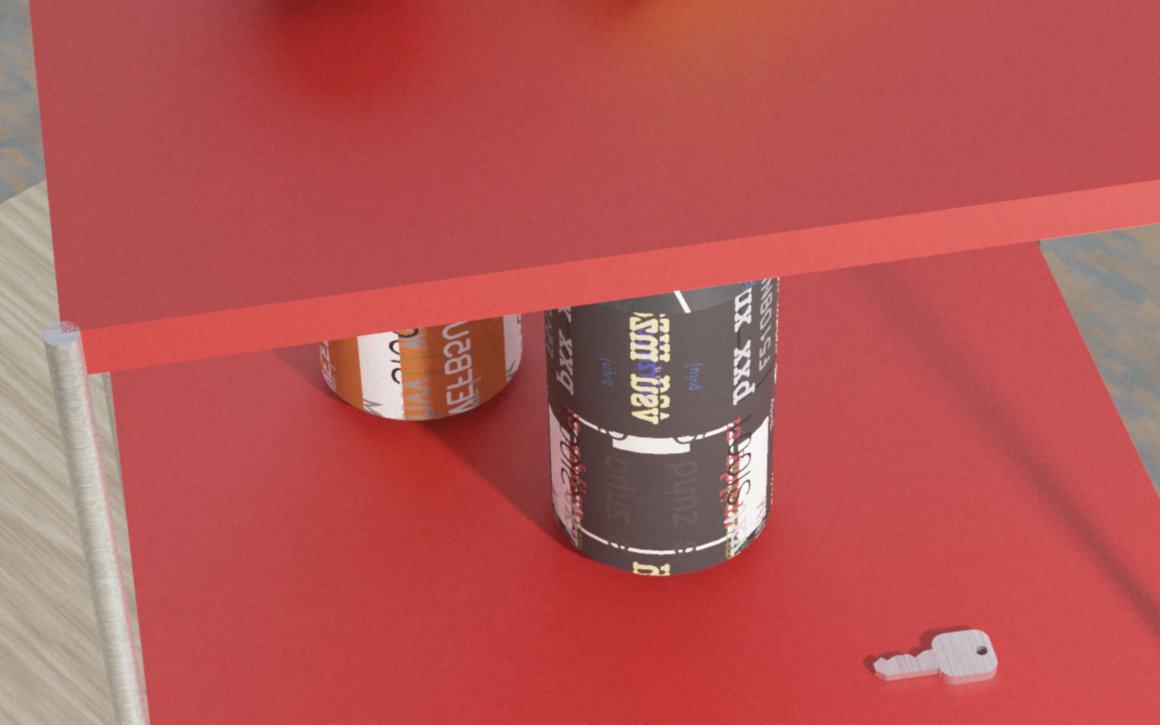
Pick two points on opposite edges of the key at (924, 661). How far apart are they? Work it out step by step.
Actual size ≈ 3.8 cm
Edges: (874, 669), (993, 652)
Size in the image = √((993 − 874)² + (669 − 652)²) = 120 px
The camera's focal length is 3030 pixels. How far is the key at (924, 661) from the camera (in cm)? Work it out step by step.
Depth = focal length × actual size / size in the image = 3030 × 3.8 / 120 = 96.0 cm
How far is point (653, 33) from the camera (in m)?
0.78
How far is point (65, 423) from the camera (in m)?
0.71
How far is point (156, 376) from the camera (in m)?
1.07
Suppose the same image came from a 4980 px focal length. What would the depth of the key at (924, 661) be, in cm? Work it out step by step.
Depth = focal length × actual size / size in the image = 4980 × 3.8 / 120 = 157.7 cm
